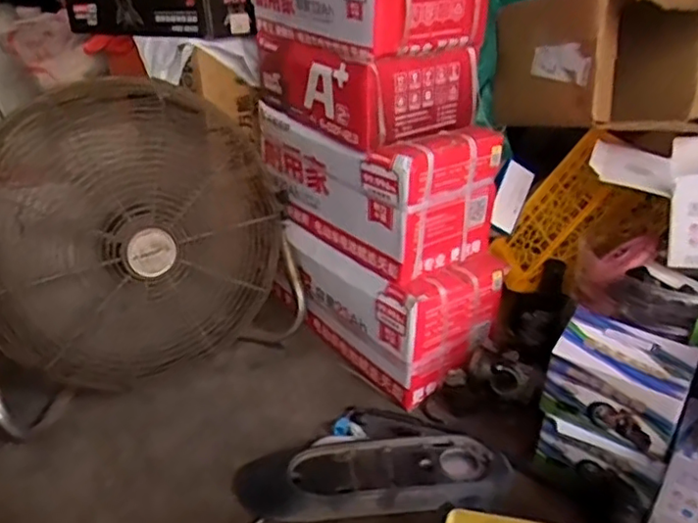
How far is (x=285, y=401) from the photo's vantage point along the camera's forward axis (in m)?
1.032

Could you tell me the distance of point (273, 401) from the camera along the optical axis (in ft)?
3.352

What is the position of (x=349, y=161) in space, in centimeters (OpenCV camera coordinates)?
(0.1, -15.0, 94.1)

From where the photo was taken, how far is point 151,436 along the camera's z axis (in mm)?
929

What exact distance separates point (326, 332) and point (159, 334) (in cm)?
33.3

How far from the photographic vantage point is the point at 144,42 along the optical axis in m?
1.168

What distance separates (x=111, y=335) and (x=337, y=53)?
51.1 centimetres

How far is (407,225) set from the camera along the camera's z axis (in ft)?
2.998

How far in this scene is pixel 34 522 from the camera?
79.9 cm

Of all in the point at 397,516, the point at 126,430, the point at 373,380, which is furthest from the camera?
the point at 373,380

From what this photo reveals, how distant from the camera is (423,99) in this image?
3.008 feet

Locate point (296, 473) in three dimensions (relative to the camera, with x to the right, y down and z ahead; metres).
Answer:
(-0.070, 0.282, 0.836)

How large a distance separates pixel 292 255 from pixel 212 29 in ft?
1.328

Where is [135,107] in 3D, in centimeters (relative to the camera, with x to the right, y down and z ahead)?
(-30.2, -21.9, 89.1)

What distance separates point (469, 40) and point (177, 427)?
2.348 ft

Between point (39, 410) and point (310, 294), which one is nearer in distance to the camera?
point (39, 410)

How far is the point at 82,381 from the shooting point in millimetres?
902

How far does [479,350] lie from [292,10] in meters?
0.611

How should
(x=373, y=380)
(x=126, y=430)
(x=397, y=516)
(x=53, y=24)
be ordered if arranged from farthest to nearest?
(x=53, y=24), (x=373, y=380), (x=126, y=430), (x=397, y=516)

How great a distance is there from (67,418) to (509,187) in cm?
79.9

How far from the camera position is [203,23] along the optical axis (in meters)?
1.050

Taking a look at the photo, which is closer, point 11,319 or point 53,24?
point 11,319
